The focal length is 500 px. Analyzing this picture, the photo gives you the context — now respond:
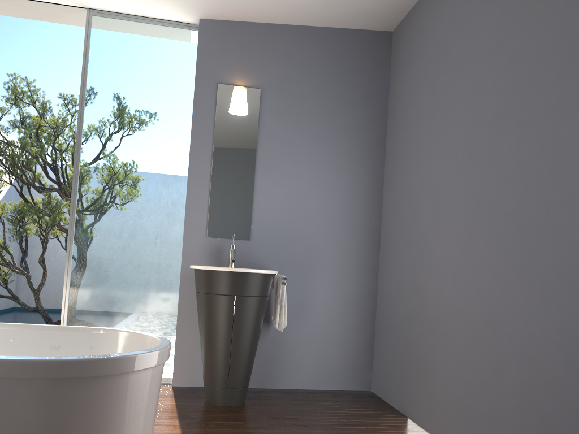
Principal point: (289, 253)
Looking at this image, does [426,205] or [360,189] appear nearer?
[426,205]

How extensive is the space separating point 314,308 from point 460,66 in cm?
214

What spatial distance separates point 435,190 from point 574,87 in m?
1.29

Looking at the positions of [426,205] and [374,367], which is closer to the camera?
[426,205]

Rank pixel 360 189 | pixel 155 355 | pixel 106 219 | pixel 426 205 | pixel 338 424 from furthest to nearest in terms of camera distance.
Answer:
pixel 360 189 > pixel 106 219 > pixel 426 205 > pixel 338 424 > pixel 155 355

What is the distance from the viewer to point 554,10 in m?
2.31

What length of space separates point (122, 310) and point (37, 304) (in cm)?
325

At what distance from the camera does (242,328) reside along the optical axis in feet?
11.4

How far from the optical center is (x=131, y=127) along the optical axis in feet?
13.5

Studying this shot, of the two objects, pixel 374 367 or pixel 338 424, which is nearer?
pixel 338 424

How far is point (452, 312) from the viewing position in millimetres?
3028

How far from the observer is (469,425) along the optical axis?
276cm

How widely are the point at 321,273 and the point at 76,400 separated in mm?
2774

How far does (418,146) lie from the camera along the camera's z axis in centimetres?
369

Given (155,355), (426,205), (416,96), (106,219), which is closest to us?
(155,355)

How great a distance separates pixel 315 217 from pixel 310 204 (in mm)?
118

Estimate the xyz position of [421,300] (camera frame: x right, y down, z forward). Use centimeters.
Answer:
(91, 33, 346)

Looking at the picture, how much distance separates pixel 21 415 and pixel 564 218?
2212mm

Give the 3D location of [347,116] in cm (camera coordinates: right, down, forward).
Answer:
(50, -118, 431)

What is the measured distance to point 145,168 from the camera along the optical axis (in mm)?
4113

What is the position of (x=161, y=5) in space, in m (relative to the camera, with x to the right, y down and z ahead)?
(-1.00, -1.95, 3.93)

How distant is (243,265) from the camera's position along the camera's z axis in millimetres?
4118

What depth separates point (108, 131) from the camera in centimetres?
407
